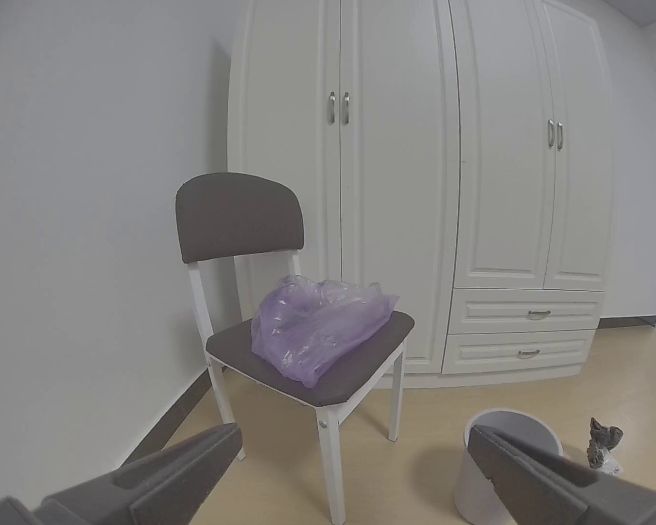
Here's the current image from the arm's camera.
Find the real distance, not the image one, between the spot at <231, 384> and the spot at <388, 200>. Measure in inches. 39.3 inches.
For the log: distance between the spot at <141, 166> and the spot at <154, 266>, in inches? 12.9 inches.
What depth does the camera see the spot at <154, 266> at, in inches? 30.9 inches.
Give me the depth of the spot at <141, 166>. Measure in inches. 27.7 inches.
Estimate depth: the spot at <542, 359>. Measure in inches. 32.0 inches.
